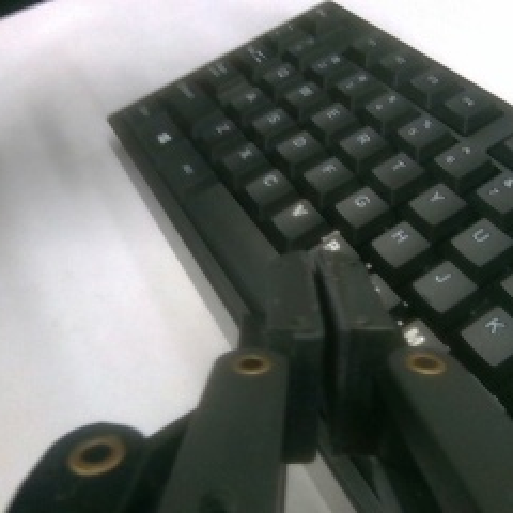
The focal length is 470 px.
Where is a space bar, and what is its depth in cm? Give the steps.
Position in the image: (242, 249)
Edges: (217, 260), (259, 231)
Size in the image = √((259 − 217)² + (260 − 231)²) = 51 px
Actual size ≈ 1.7 cm
Distance from the camera = focal length × actual size ÷ size in the image = 470 × 1.7 ÷ 51 = 15.7 cm
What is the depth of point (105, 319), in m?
0.17
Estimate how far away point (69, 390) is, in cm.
15.3
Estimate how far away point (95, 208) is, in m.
0.20
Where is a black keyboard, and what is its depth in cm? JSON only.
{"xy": [323, 144], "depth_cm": 17.2}
